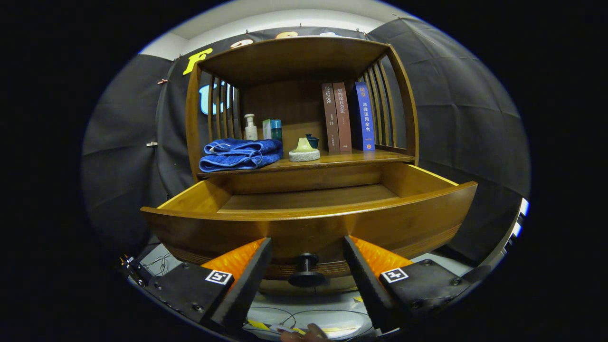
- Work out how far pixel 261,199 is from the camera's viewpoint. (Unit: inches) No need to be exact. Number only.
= 17
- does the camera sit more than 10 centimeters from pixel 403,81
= Yes.
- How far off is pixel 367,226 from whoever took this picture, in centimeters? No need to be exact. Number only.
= 13
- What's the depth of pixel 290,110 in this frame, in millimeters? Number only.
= 592
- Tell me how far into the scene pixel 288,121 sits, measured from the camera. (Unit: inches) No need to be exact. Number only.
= 24
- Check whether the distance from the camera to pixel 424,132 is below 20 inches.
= No.
